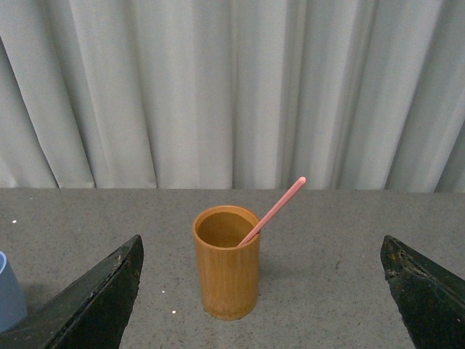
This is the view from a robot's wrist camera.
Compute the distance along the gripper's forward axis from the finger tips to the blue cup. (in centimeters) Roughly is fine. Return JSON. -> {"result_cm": 14}
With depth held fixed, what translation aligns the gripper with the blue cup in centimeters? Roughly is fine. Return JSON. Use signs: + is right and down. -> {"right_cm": -27, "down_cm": 24}
